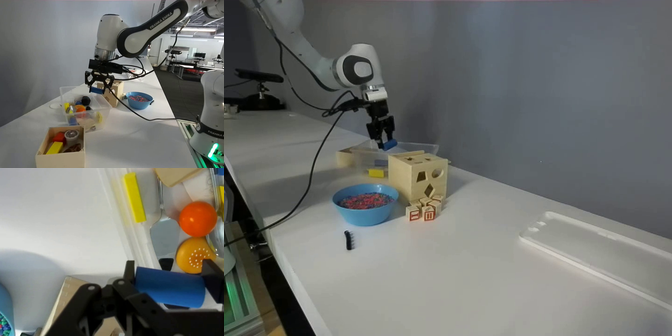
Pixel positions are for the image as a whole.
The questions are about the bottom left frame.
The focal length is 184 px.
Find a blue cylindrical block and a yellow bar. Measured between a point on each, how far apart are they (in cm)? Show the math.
Blue cylindrical block: at (169, 287), depth ≈ 15.0 cm
Yellow bar: at (134, 197), depth ≈ 25.5 cm
Gap across the image ≈ 10.5 cm
Depth gap = 25.5 - 15.0 = 10.5 cm
Straight-line distance = √(gap across the image² + depth gap²) = √(10.5² + 10.5²) = 14.8 cm
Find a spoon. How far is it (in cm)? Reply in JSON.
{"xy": [220, 238], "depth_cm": 29.9}
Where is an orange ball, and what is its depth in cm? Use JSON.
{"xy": [198, 219], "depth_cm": 26.6}
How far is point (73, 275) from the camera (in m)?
0.320
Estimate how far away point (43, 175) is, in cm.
23.8
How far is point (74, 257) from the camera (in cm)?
30.4
